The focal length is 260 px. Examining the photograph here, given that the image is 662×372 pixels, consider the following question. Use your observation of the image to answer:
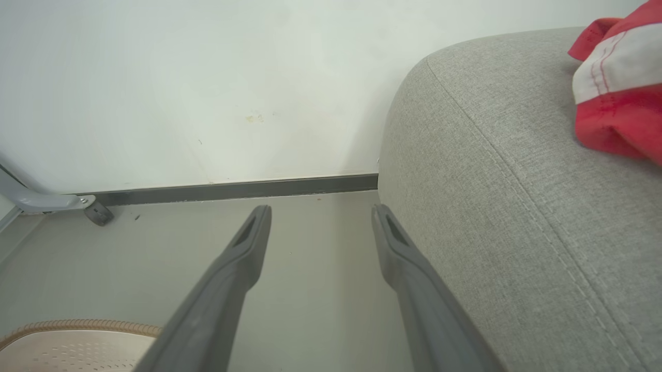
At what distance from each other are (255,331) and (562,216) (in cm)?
44.3

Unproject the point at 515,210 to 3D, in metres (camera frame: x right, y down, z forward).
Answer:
(0.106, 0.003, 0.143)

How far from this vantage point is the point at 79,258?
0.572 m

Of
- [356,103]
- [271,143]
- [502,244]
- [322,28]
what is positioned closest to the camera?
[502,244]

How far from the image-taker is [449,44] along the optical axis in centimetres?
37.6

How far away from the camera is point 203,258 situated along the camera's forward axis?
0.542 m

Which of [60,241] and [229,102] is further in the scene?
[60,241]

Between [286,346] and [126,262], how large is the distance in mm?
420

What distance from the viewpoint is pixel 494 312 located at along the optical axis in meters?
0.138

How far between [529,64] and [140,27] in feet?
1.687

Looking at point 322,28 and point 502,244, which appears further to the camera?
point 322,28

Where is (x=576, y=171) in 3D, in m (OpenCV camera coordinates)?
(0.133, -0.018, 0.132)

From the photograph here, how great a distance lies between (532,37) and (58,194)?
1047 mm

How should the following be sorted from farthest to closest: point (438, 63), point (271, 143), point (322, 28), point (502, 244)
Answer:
point (271, 143) > point (322, 28) > point (438, 63) > point (502, 244)

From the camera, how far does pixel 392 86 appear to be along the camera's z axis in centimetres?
43.1

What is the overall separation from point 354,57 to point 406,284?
1.368 feet

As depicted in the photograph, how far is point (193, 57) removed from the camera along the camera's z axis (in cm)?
40.9

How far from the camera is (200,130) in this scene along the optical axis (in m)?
0.511

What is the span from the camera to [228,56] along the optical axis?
40.6 centimetres

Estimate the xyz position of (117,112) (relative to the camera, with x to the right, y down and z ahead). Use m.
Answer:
(-0.417, -0.181, 0.485)

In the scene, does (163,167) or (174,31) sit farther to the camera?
(163,167)

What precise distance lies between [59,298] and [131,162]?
12.73 inches

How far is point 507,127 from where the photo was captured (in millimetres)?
173
